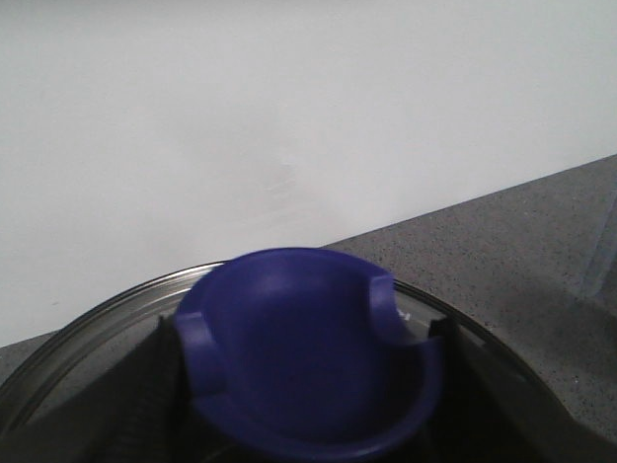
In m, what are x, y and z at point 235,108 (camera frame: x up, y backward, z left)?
(0.091, -0.355, 0.054)

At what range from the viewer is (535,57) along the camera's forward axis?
469 mm

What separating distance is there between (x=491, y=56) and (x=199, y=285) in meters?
0.42

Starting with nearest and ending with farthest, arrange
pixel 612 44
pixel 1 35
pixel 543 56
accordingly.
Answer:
pixel 1 35 → pixel 543 56 → pixel 612 44

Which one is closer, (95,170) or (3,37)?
(3,37)

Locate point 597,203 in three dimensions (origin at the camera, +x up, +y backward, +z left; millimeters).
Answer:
(31, -537, -318)

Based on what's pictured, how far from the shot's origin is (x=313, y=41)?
35.7 centimetres

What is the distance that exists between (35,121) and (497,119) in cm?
40.9

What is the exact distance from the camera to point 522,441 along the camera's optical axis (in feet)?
0.23

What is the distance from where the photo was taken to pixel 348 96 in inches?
15.57

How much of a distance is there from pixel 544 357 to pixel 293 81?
28.0 centimetres

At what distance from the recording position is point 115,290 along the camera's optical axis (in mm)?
392

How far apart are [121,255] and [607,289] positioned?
0.41m

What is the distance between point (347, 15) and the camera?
0.36 m

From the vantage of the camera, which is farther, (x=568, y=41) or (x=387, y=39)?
(x=568, y=41)

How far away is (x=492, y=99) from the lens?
0.47m

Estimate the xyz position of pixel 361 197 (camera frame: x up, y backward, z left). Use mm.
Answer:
(32, -466, -51)

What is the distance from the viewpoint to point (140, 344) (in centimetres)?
9.3

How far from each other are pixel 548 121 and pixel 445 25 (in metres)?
0.20

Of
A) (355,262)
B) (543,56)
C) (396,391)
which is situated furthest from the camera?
(543,56)

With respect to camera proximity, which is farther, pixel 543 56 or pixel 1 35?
pixel 543 56

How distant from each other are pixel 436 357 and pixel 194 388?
0.165 ft

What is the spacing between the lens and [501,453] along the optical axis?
78mm
